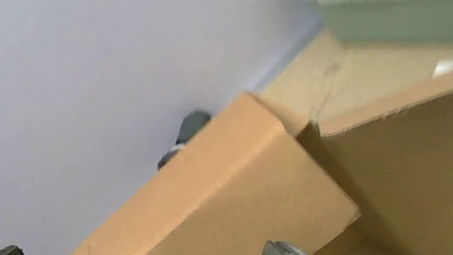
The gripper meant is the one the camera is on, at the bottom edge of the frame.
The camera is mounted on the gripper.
Q: lateral offset of the box at column 436, row 155 from the end effector's fingertips. Answer: right: 0.162 m
What is the depth gap between the gripper fingertips and the box at column 436, row 155, along the approach direction only? Answer: about 0.084 m
